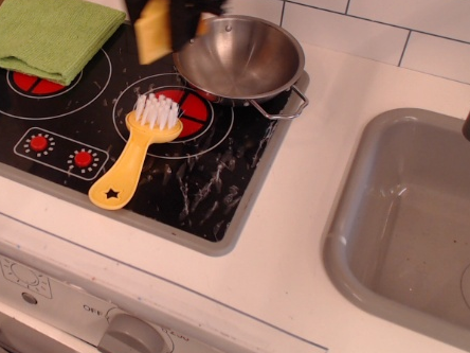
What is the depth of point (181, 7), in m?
0.44
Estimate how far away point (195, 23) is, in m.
0.47
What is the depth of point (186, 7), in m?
0.43
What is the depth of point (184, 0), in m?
0.43
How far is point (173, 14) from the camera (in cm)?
44.5
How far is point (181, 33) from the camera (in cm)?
45.2
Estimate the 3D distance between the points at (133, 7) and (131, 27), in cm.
1.9
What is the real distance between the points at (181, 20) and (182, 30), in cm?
0.8
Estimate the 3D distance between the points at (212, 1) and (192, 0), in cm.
1.4
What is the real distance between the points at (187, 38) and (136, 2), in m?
0.05
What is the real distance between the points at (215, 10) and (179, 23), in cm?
2.8
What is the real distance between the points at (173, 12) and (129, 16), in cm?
4.3
